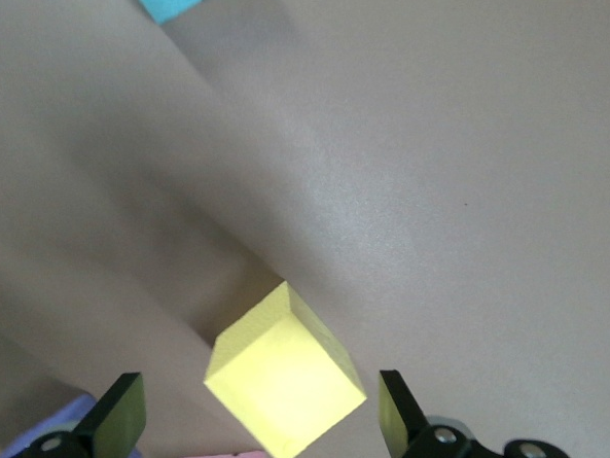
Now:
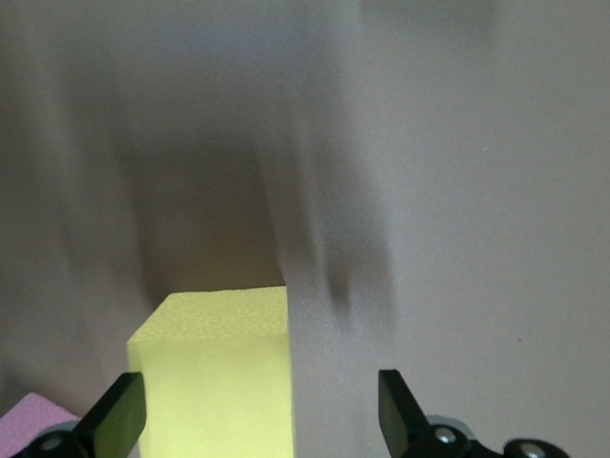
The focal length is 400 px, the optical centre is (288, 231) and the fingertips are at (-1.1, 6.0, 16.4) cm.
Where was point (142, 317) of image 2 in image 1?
[206, 359]
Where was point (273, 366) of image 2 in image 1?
[297, 336]
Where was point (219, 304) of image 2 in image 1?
[248, 321]
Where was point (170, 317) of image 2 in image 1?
[222, 351]
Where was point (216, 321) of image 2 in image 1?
[249, 334]
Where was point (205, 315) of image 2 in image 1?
[241, 335]
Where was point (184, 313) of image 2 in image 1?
[229, 342]
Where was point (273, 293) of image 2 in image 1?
[278, 291]
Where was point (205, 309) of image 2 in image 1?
[240, 331]
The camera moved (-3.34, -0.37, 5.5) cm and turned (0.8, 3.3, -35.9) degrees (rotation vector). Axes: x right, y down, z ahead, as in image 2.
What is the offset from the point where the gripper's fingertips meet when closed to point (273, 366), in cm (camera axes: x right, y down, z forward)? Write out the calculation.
Match in image 1: (297, 336)
Lens distortion: small
Without the rotation = (297, 336) rotated by (-0.8, -3.3, 35.9) degrees = (210, 320)
Parallax in x = 210 - 273 = -63 px
Pixels from centre = 210 - 288 = -78 px
Depth = (focal length × move right - pixels from centre × move ahead) / parallax = (400 × (-3.34) - (-78) × 5.5) / (-63) = (-1336 - (-429)) / (-63) = -907 / (-63) = 14.4 cm
Right of the camera = (x - centre x) × depth / focal length = (273 - 288) × 14.4 / 400 = -0.5 cm
Down from the camera = (y - centre y) × depth / focal length = (366 - 231) × 14.4 / 400 = 4.9 cm
From the fingertips = (right, down, depth) - fingertips = (-0.5, 4.9, 14.4) - (-1.1, 6.0, 16.4) = (0.6, -1.1, -2.0) cm
Between the fingers? maybe
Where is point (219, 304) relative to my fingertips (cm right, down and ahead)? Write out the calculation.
Match in image 1: (248, 321)
Lens distortion: small
Without the rotation = (248, 321) rotated by (-0.8, -3.3, 35.9) degrees = (178, 279)
Parallax in x = 178 - 219 = -41 px
Pixels from centre = 178 - 288 = -110 px
Depth = (focal length × move right - pixels from centre × move ahead) / parallax = (400 × (-3.34) - (-110) × 5.5) / (-41) = (-1336 - (-605)) / (-41) = -731 / (-41) = 17.8 cm
Right of the camera = (x - centre x) × depth / focal length = (219 - 288) × 17.8 / 400 = -3.1 cm
Down from the camera = (y - centre y) × depth / focal length = (304 - 231) × 17.8 / 400 = 3.2 cm
From the fingertips = (right, down, depth) - fingertips = (-3.1, 3.2, 17.8) - (-1.1, 6.0, 16.4) = (-2.0, -2.8, 1.4) cm
Between the fingers? no
